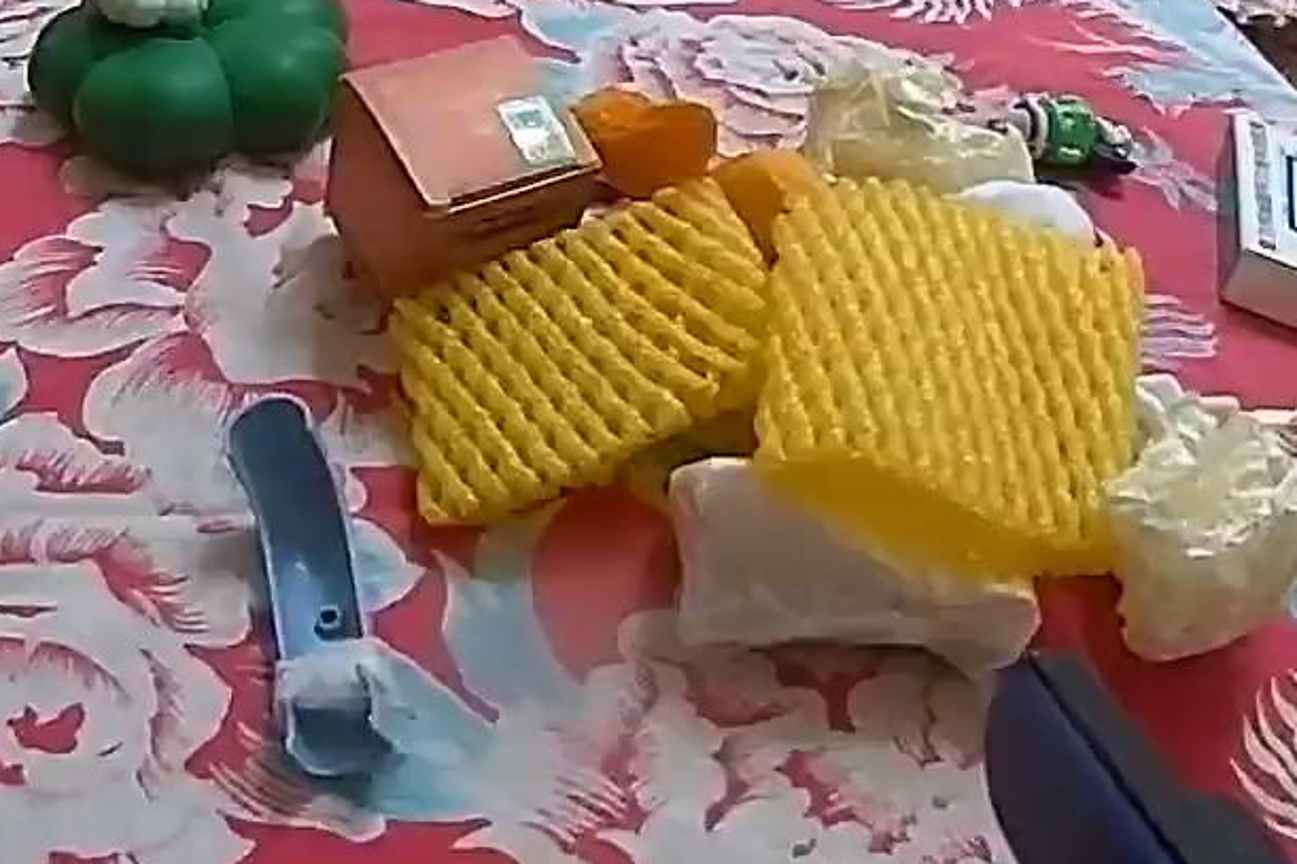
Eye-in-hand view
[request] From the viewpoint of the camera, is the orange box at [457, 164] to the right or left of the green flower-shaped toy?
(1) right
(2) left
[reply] (1)
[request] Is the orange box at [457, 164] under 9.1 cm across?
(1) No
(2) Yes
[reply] (2)
